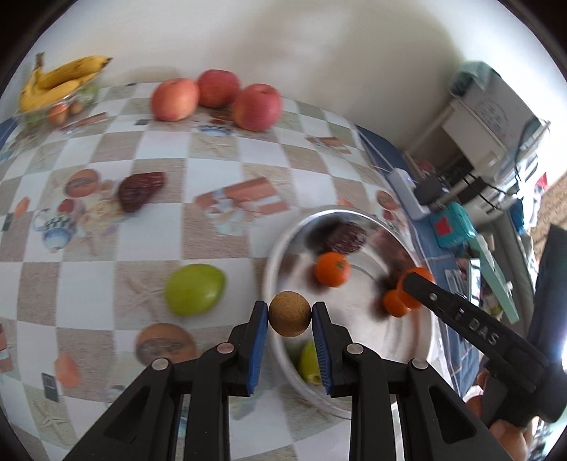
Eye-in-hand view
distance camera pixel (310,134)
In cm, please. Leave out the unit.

36.8

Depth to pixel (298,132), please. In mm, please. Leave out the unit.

356

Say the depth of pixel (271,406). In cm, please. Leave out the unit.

15.3

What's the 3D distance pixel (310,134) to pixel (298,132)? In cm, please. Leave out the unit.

2.6

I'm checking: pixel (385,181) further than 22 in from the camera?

nope

